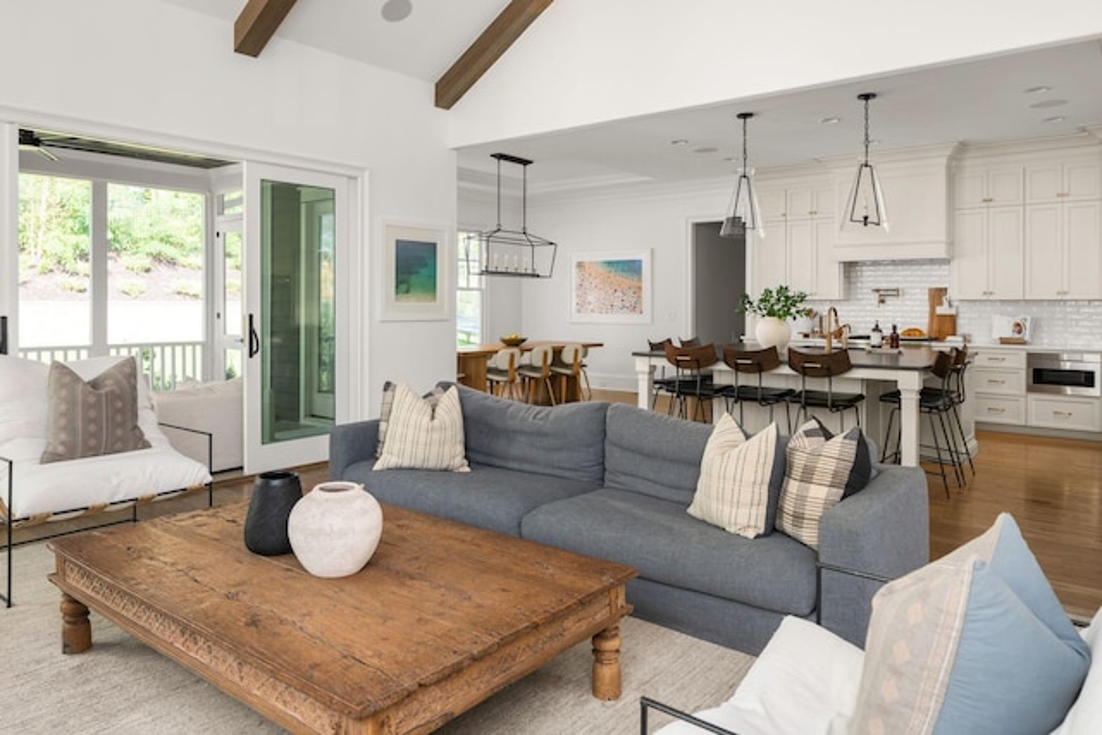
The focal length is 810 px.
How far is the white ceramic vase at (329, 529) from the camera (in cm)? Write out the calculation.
Opposite edges: (335, 481), (335, 578)
Actual size ≈ 27.8 cm
Size in pixels = 578 - 481 = 97 px
Depth = focal length · actual size / size in pixels = 810 · 27.8 / 97 = 232.1 cm
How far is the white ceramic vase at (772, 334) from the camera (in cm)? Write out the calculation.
Opposite edges: (754, 334), (791, 334)
Actual size ≈ 27.2 cm
Size in pixels = 791 - 754 = 37 px
Depth = focal length · actual size / size in pixels = 810 · 27.2 / 37 = 595.5 cm
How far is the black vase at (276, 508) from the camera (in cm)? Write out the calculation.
Opposite edges: (281, 470), (264, 556)
Actual size ≈ 27.2 cm
Size in pixels = √((281 - 264)² + (556 - 470)²) = 88 px
Depth = focal length · actual size / size in pixels = 810 · 27.2 / 88 = 250.4 cm
